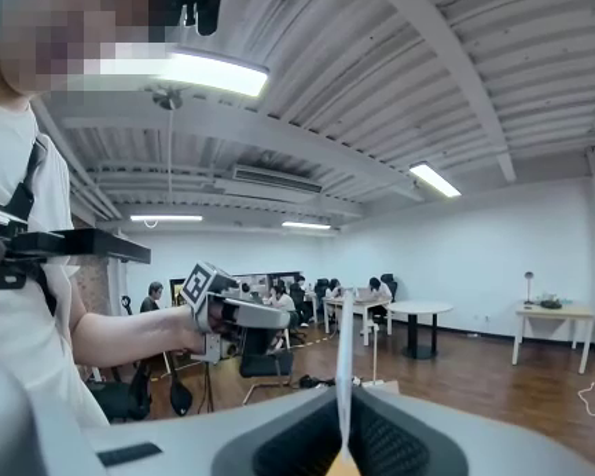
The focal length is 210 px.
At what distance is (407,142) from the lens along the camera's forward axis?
2.506m

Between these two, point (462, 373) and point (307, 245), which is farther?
point (307, 245)

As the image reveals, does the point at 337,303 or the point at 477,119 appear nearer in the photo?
the point at 477,119

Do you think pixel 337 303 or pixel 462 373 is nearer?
pixel 462 373

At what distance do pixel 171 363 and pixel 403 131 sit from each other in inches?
135.88

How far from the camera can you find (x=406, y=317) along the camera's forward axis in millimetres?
3954

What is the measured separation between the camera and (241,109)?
204.8 cm

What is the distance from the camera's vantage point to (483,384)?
1.297m

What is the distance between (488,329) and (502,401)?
193.6 centimetres

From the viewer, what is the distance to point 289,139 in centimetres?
232.5

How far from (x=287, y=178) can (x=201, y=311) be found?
3.180m

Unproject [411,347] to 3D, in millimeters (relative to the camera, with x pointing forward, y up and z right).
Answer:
(2486, -1617, 1676)

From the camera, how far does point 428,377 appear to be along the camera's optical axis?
5.832ft

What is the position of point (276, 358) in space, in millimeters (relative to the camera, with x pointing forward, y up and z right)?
(2028, -1279, -270)

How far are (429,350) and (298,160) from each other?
361.1 centimetres

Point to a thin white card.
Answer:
[342,344]

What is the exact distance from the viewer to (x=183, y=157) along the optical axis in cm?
287.3

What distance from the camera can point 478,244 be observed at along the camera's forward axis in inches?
107.40
